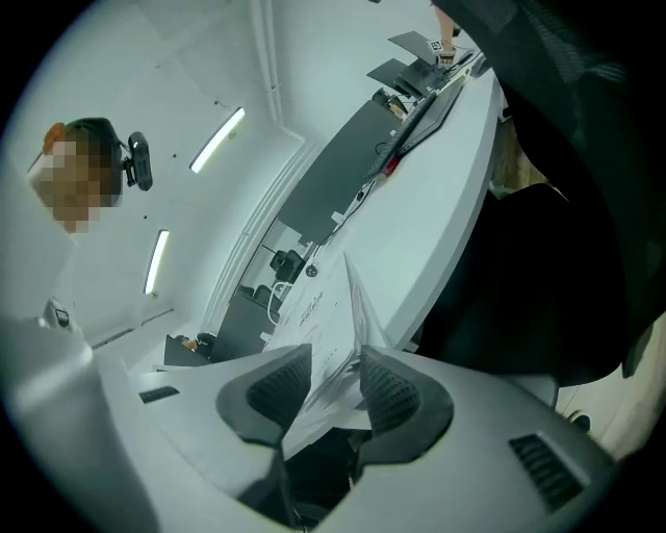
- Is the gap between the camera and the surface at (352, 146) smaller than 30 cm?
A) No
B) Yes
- A) No
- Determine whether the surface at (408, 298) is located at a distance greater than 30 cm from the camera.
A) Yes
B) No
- B) No
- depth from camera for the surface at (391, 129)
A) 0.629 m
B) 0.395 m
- A) 0.629 m
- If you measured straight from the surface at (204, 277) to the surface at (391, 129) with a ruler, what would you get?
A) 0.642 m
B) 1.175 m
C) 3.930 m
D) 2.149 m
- C) 3.930 m
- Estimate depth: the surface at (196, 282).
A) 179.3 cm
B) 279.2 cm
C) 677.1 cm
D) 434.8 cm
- B) 279.2 cm
